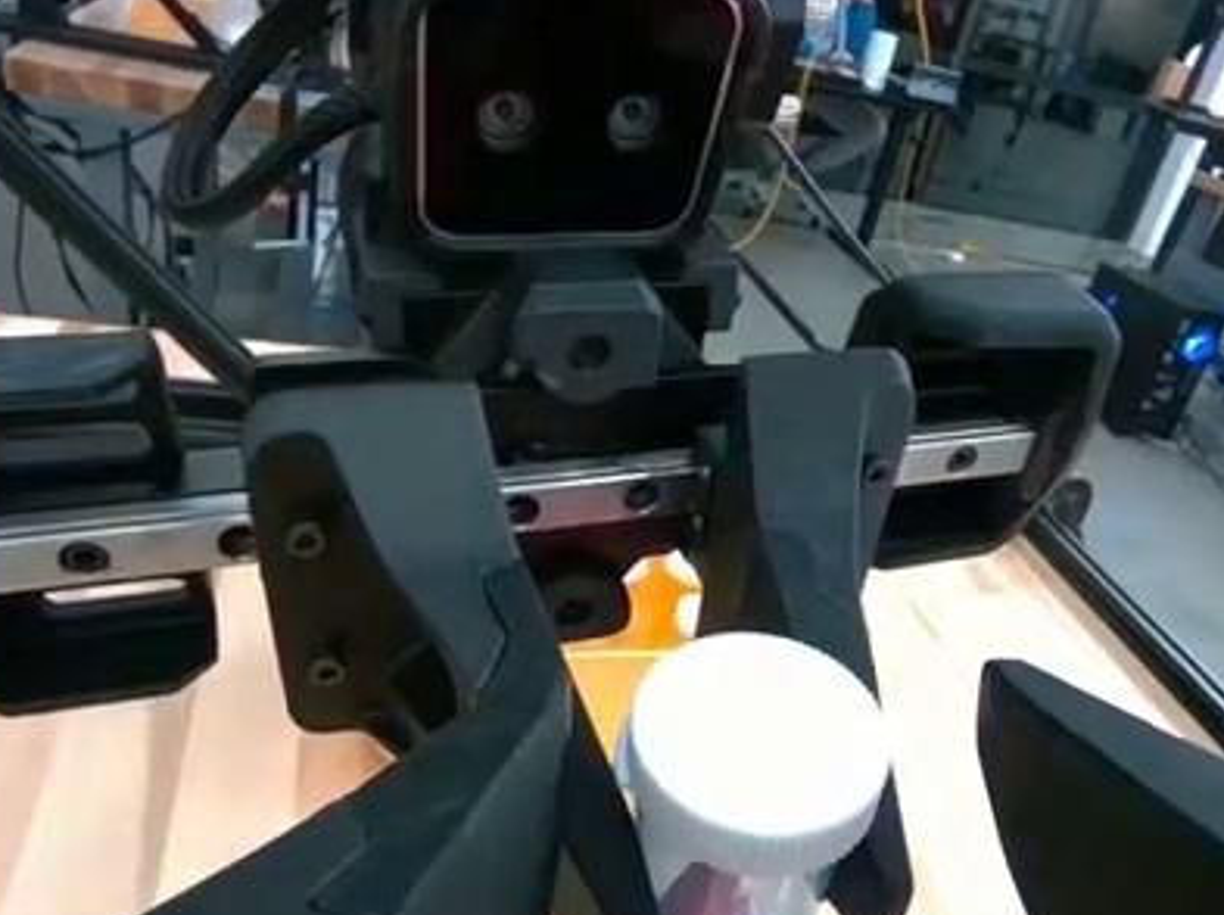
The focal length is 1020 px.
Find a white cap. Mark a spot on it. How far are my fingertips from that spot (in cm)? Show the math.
Where the fingertips would meet: pixel (799, 717), depth ≈ 10.9 cm
White cap: pixel (755, 751), depth ≈ 9.8 cm
Forward = object depth − fingertip depth = 9.8 − 10.9 = -1.1 cm
Right of the fingertips ≈ -0.5 cm
Down from the fingertips ≈ 0.1 cm
Total distance = √(forward² + right² + down²) = √((-1.1)² + (-0.5)² + 0.1²) = 1.2 cm
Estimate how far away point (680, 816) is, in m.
0.095
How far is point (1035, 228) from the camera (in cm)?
492.5
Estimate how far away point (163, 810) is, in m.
0.379
